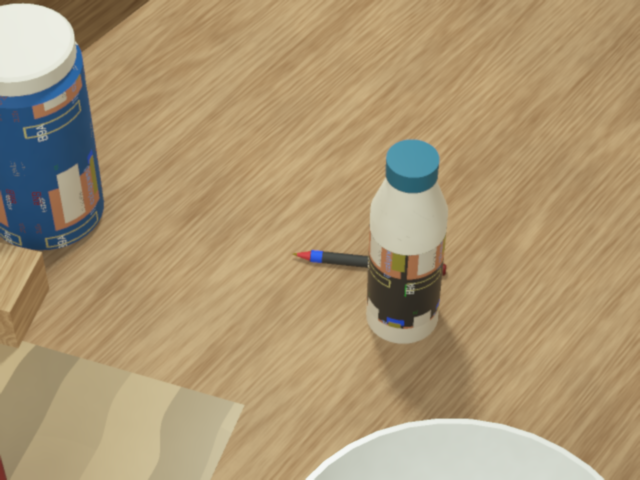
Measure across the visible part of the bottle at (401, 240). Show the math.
True span ≈ 4.4 cm
Edge pixels: (369, 239), (444, 243)
Apparent span = √((444 − 369)² + (243 − 239)²) = 75 px
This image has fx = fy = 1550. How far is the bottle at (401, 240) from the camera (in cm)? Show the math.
Distance = focal length × true span ÷ apparent span = 1550 × 4.4 ÷ 75 = 90.9 cm
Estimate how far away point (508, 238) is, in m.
1.018
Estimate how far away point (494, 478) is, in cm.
84.9
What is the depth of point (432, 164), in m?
0.866
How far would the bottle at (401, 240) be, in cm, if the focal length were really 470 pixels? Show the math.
Distance = focal length × true span ÷ apparent span = 470 × 4.4 ÷ 75 = 27.6 cm
